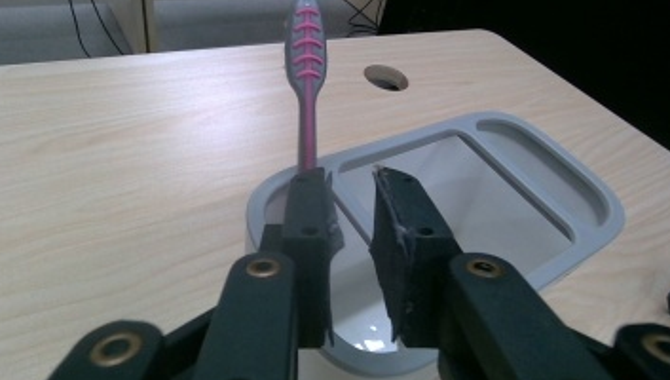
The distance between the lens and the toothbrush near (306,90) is 10.9 cm.
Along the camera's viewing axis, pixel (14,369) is 18.0 cm out.
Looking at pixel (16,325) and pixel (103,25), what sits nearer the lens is pixel (16,325).
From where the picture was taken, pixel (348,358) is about 9.7 cm away.
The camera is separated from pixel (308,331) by 7.9 cm.
